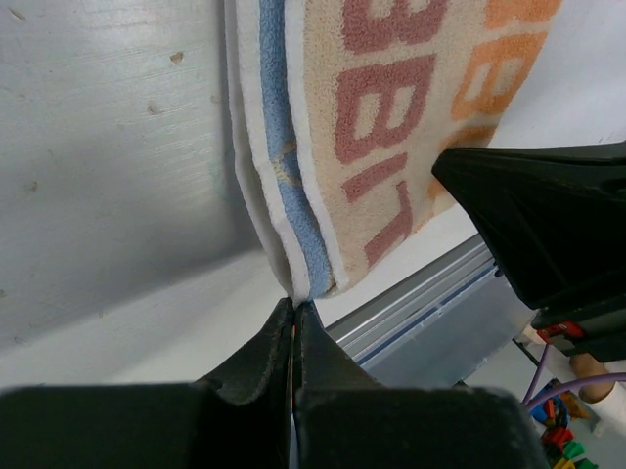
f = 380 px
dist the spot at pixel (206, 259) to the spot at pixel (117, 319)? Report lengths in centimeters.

They're about 3.9cm apart.

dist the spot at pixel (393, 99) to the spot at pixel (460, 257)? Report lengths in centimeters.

They're about 23.3cm apart.

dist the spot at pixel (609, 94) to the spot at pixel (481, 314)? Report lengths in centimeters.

They're about 30.4cm apart.

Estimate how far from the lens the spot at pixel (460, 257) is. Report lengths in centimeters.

Depth: 33.4cm.

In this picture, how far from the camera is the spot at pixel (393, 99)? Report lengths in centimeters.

It's roughly 13.3cm from the lens.

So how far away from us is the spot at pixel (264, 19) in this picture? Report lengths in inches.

It's roughly 3.8in from the lens.

